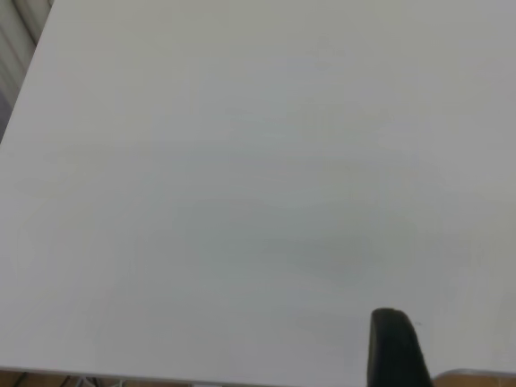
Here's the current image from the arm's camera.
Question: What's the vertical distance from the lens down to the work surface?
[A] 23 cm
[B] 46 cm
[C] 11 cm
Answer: B

